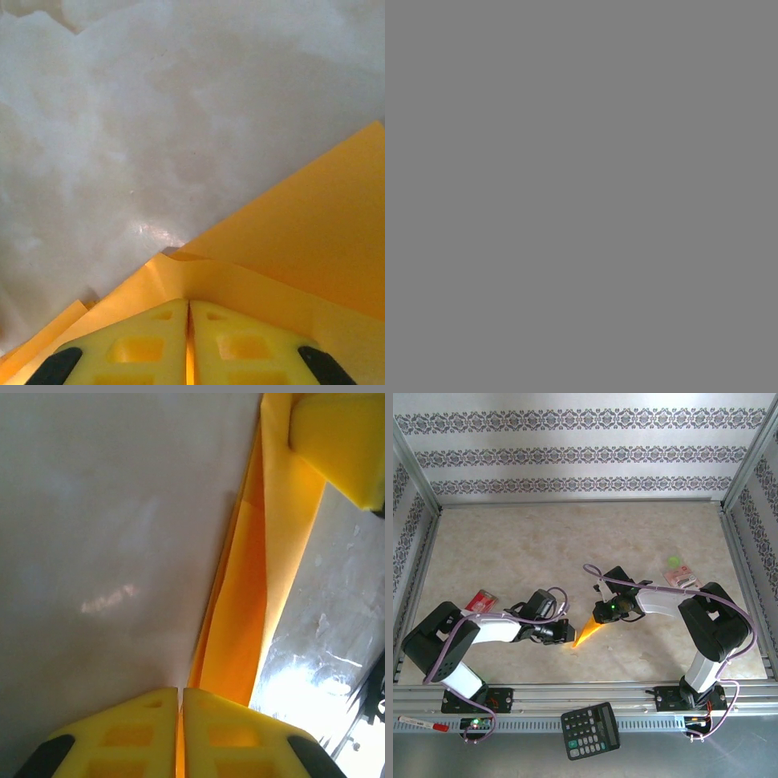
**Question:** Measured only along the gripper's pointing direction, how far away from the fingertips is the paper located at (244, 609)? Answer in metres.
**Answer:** 0.025

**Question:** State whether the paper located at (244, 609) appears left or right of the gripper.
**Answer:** right

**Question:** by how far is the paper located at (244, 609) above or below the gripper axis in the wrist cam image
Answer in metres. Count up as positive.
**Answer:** 0.018

